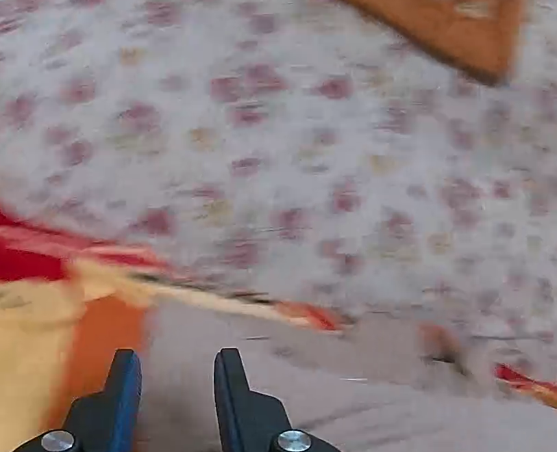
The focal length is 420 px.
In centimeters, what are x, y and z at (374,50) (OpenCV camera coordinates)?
(10.7, -18.0, 40.7)

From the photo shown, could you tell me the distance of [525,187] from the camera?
1.618 ft

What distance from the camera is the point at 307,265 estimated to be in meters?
0.38

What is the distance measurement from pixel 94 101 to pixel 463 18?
15.89 inches

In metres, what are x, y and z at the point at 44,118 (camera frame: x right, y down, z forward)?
(-0.200, -0.099, 0.319)

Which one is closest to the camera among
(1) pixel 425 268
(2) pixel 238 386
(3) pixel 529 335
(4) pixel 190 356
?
(2) pixel 238 386

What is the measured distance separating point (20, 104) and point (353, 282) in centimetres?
34.8

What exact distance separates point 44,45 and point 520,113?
1.782 ft

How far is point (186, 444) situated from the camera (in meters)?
0.18

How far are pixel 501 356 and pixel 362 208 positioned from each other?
27.3 centimetres

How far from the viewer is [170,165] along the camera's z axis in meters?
0.35

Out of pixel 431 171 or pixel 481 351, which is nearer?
pixel 481 351

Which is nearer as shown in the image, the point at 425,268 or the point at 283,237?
the point at 283,237

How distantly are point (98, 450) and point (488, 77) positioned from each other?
51.8 centimetres

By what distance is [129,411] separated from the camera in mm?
96

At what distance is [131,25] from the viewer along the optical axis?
13.74 inches

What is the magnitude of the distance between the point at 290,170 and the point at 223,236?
85 mm

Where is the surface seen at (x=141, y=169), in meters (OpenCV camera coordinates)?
(-0.115, -0.049, 0.342)

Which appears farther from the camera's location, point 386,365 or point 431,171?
point 431,171

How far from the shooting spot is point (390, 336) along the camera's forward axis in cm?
34.9

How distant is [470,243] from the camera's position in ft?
1.44

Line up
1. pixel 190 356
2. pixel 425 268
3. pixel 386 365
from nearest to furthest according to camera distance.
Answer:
pixel 190 356 < pixel 386 365 < pixel 425 268

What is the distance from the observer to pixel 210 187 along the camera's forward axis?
35.7cm
